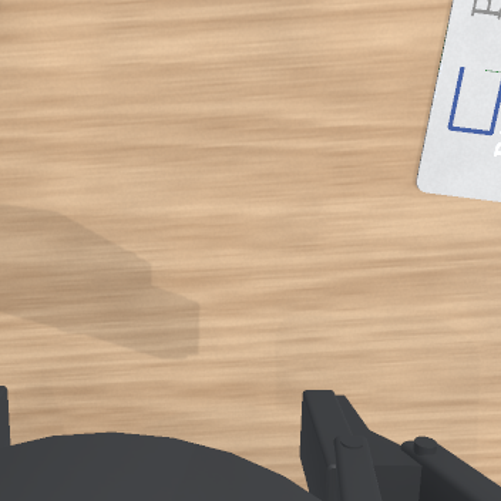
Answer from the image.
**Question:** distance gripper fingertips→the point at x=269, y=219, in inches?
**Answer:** 2.5

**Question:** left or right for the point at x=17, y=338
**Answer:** left

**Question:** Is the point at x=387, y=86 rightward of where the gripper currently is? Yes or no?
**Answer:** yes

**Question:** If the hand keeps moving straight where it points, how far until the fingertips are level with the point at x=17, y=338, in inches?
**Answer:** 1.2

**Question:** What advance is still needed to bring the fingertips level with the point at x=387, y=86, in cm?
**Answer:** 3.1

